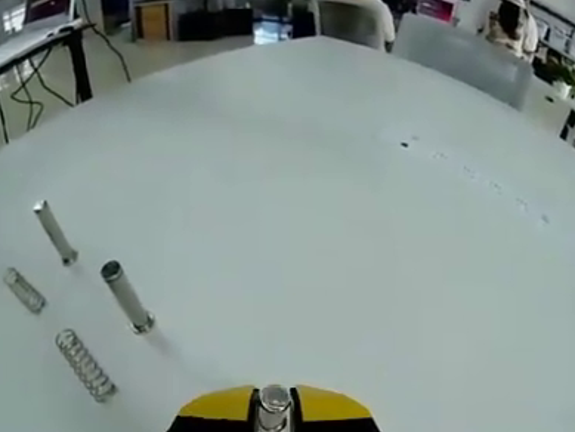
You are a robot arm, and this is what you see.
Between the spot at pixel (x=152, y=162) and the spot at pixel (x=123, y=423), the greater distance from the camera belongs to the spot at pixel (x=152, y=162).
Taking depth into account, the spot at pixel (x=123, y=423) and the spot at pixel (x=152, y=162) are 26.0 cm apart.
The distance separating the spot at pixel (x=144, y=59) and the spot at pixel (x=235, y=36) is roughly 149.5 cm.
